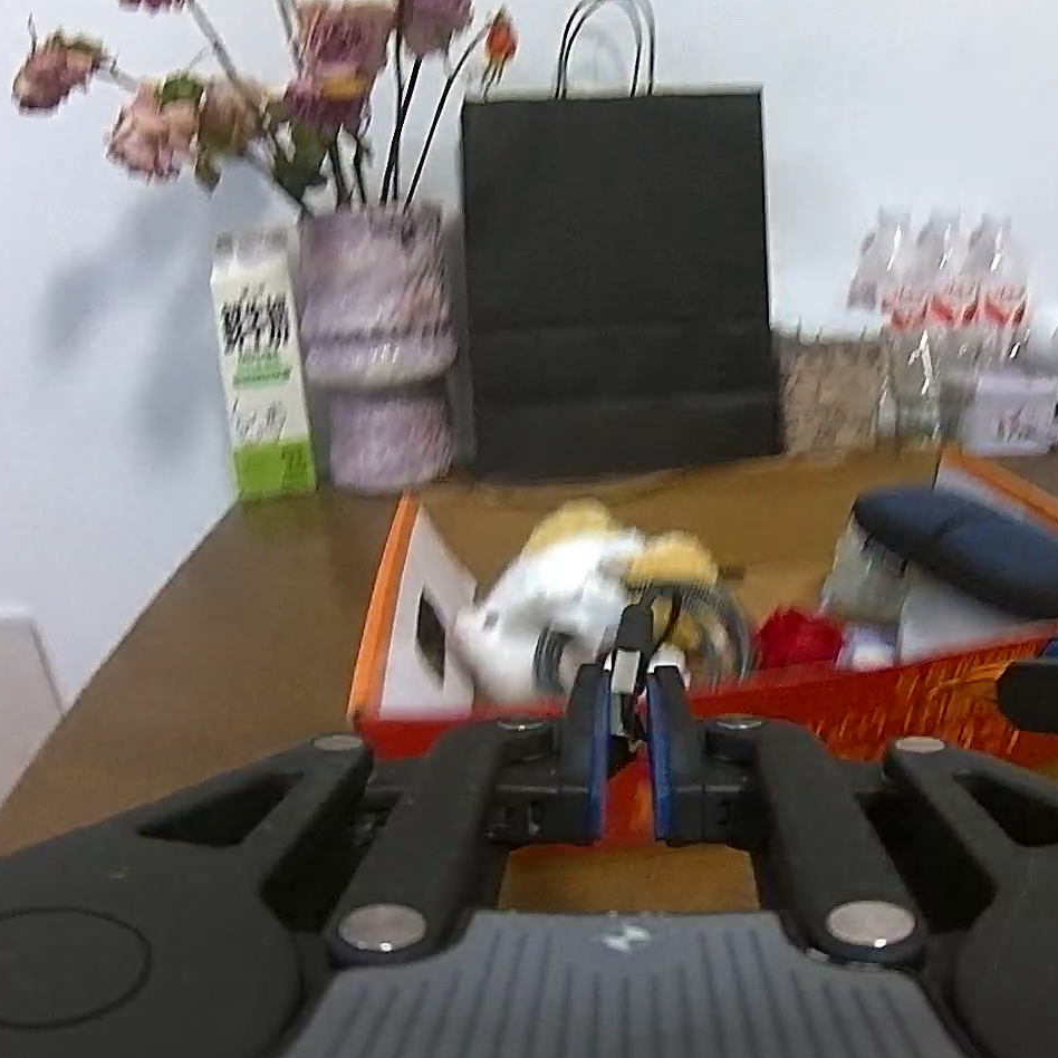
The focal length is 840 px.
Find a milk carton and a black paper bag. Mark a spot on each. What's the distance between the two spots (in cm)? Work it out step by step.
Milk carton: at (255, 292), depth ≈ 64.6 cm
Black paper bag: at (614, 222), depth ≈ 66.0 cm
Offset in the image plane ≈ 31.0 cm
Depth offset = 66.0 - 64.6 = 1.4 cm
Distance = √(offset in the image plane² + depth offset²) = √(31.0² + 1.4²) = 31.0 cm
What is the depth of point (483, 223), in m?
0.649
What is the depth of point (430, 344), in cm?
67.1
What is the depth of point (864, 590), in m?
0.410
